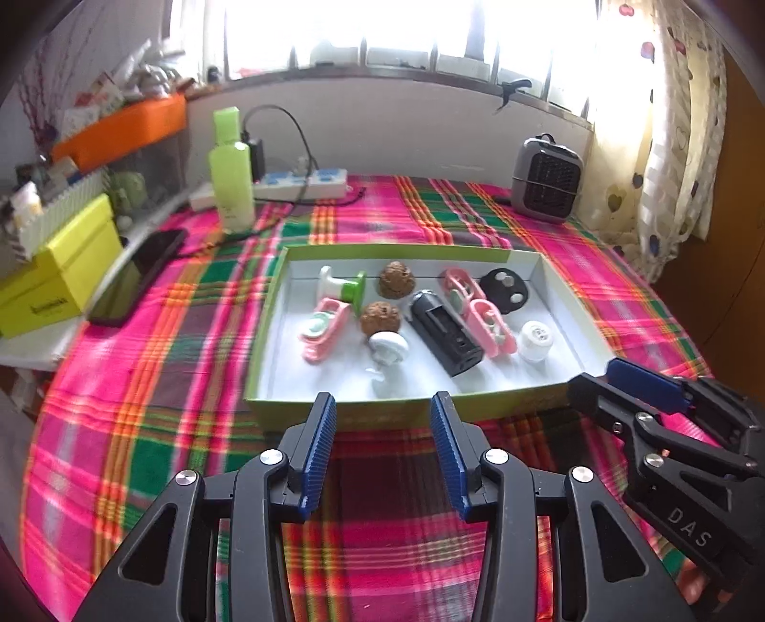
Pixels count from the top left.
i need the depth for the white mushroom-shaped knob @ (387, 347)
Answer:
181 mm
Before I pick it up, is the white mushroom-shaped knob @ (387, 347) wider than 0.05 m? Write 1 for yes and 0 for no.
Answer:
0
